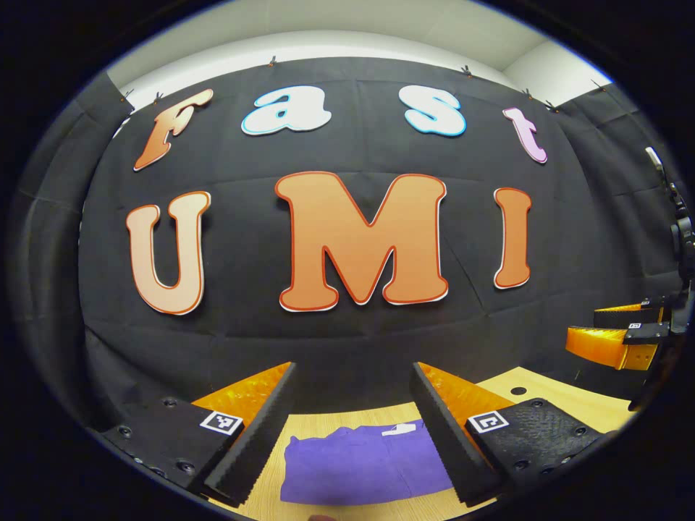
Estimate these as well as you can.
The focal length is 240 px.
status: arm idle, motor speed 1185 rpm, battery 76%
Input: How much distance lies between the small white tag near (399, 430) and point (309, 378), point to point, in inches? Format: JSON
Output: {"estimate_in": 11.4}
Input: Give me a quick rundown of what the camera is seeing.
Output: A fisheye view looks past two gripper jaws at a light wood table with a piece of cloth on it. Behind it hangs a dark backdrop with big cut-out letters reading "Fast UMI". Part of another gripper-like device shows at the right edge.
Input: Tell me how far it is between point (378, 235) and point (218, 169). [inches] Format: JSON
Output: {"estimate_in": 16.4}
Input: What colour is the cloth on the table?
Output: The cloth is purple.
Input: What is the distance between the camera and point (378, 235), in inches? Format: JSON
Output: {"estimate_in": 18.4}
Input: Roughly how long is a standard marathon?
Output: A marathon is about 42.2 km long.
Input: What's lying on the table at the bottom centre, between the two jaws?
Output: It's a flat piece of fabric, possibly a garment, with a small white patch near its top edge.
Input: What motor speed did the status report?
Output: 1185 rpm
